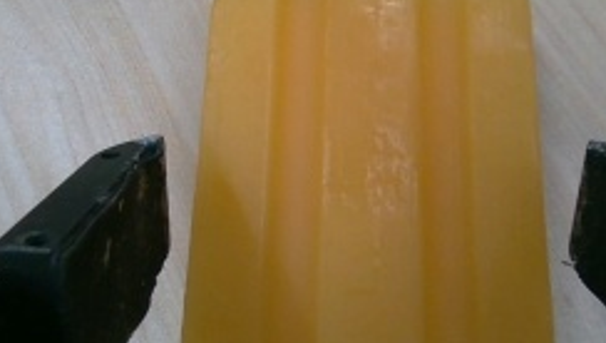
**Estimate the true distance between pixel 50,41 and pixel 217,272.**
I'd say 86 mm.

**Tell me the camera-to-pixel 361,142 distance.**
Pixel 361,142 sits about 113 mm away.

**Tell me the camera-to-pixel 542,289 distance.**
107 mm, roughly.

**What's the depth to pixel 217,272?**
It's 109 mm away.

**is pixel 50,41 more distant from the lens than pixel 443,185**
yes

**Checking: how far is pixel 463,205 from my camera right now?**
About 110 mm from the camera.

